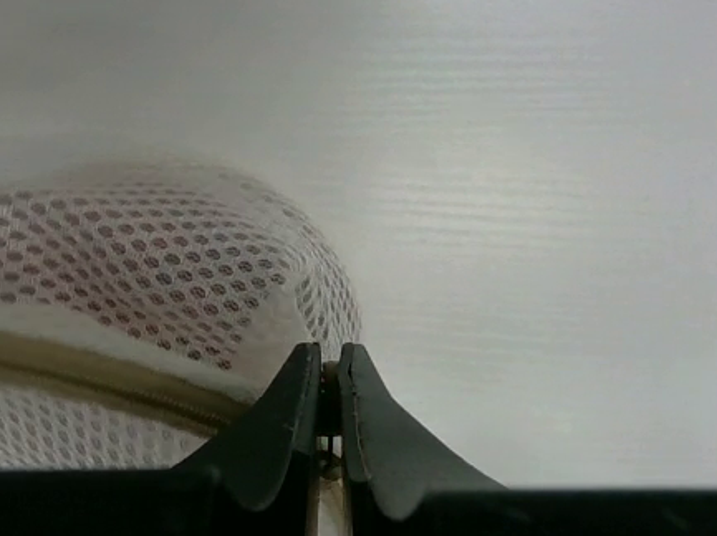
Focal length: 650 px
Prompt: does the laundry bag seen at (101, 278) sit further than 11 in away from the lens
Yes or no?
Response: no

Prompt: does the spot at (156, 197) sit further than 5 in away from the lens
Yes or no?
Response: yes

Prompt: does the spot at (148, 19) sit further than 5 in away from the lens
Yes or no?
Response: yes

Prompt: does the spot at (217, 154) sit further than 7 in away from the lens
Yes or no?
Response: yes

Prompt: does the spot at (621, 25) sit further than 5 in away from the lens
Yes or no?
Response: yes

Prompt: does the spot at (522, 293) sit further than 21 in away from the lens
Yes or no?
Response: no

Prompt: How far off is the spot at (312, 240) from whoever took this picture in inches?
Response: Approximately 9.4 in.

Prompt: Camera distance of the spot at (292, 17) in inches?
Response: It's roughly 8.9 in from the lens.

